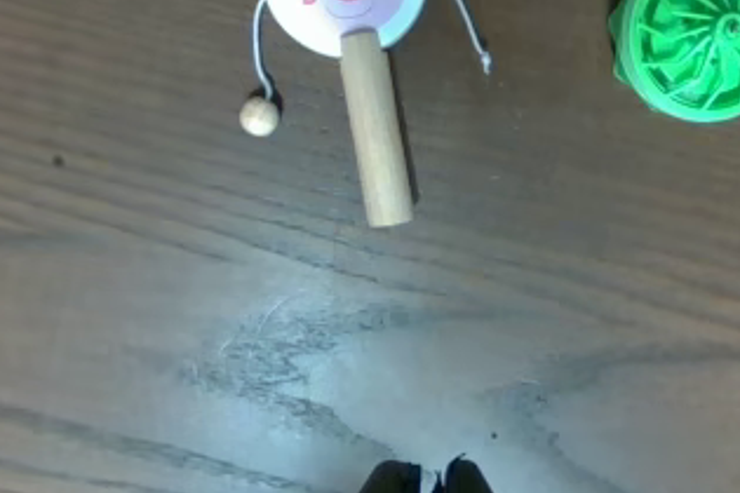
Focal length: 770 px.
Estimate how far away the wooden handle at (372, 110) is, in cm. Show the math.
Actual span ≈ 5.8 cm
Edge pixels: (359, 34), (392, 224)
Apparent span = sqrt((392 - 359)^2 + (224 - 34)^2) = 193 px
Distance from the camera = focal length * actual span / apparent span = 770 * 5.8 / 193 = 23.1 cm
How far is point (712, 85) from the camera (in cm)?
22.1
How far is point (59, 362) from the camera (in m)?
0.259
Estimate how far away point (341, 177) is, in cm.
24.9
